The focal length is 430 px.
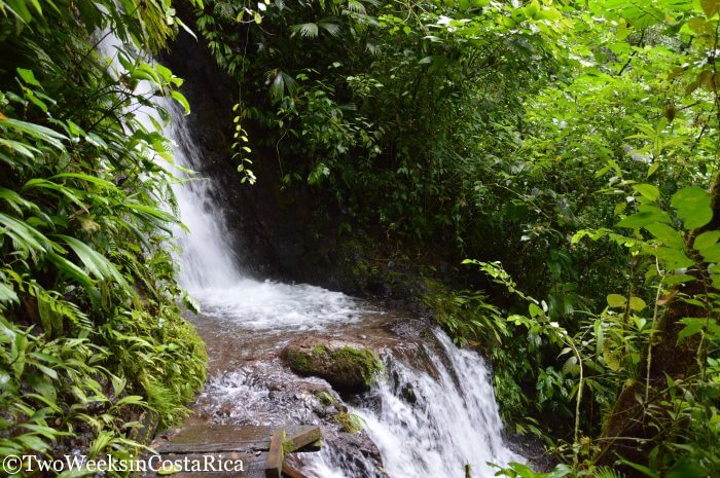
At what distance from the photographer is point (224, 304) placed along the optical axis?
6129 millimetres

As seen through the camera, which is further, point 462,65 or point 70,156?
point 462,65

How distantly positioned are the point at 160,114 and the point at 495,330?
4903 mm

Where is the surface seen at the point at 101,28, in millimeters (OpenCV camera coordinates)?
(-1629, -1328, 2727)

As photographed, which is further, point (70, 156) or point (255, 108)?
point (255, 108)

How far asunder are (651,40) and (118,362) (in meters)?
11.2

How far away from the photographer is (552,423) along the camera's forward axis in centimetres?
593

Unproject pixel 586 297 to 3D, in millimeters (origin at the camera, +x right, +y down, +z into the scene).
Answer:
(3142, 812, 6000)

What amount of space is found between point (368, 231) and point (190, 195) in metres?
2.97

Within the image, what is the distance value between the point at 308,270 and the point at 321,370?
314cm

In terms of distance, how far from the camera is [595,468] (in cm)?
201

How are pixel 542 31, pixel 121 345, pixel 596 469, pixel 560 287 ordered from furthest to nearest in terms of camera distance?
pixel 560 287
pixel 542 31
pixel 121 345
pixel 596 469

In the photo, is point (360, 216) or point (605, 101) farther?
point (360, 216)

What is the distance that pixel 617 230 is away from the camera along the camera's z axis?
582 centimetres

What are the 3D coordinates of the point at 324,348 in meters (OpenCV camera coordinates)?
(-0.36, 1.13, 4.43)

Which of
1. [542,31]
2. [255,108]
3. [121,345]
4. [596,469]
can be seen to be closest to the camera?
[596,469]

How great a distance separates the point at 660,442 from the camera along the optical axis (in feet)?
6.57

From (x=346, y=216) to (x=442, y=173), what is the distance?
173cm

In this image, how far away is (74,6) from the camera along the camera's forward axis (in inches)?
105

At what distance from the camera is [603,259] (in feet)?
20.0

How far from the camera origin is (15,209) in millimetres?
2088

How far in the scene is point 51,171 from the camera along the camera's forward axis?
245 cm

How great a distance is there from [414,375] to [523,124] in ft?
15.8
